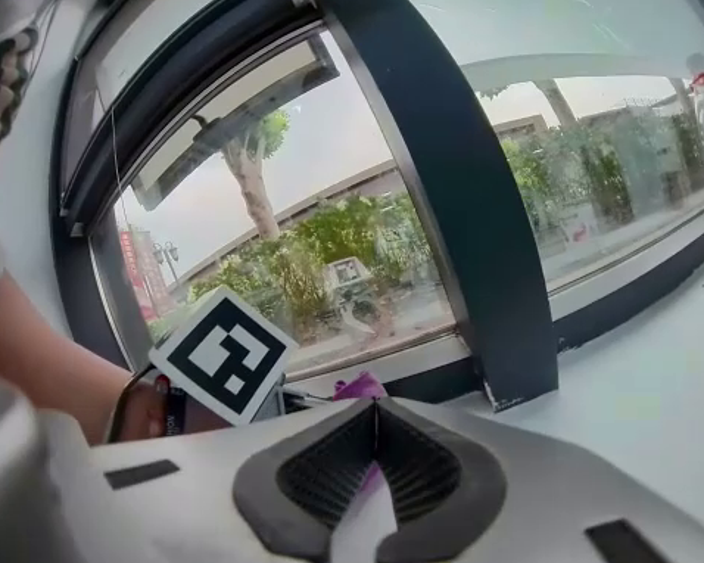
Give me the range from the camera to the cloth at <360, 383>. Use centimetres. I'd say 21.6 cm.
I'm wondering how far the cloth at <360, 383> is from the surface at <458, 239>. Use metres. 0.167 m
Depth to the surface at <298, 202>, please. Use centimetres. Close to 34.9 cm.
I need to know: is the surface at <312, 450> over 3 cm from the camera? Yes.
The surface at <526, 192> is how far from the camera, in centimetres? 26.9 cm or so.
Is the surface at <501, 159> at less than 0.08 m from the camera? No.
